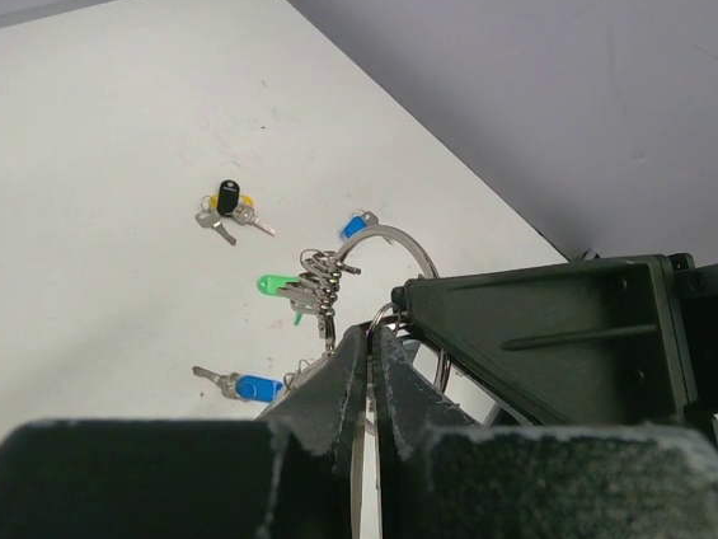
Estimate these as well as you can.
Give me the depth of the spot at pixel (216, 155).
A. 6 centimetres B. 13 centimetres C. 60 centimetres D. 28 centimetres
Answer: C.
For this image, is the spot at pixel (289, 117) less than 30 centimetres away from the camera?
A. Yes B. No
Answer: B.
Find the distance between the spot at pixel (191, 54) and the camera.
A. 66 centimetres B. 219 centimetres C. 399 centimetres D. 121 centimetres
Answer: A.
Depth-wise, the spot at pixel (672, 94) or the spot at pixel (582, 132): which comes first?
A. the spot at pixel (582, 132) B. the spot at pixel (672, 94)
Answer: B.
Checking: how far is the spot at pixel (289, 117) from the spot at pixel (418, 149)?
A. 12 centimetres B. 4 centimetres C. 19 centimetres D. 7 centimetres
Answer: C.
